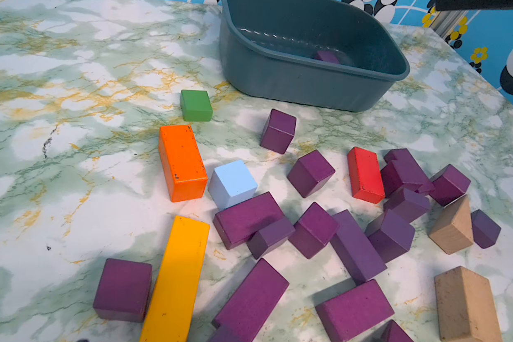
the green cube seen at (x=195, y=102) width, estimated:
3 cm.
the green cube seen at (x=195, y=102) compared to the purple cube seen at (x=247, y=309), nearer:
The purple cube.
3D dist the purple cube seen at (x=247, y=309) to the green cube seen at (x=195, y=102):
20 cm.
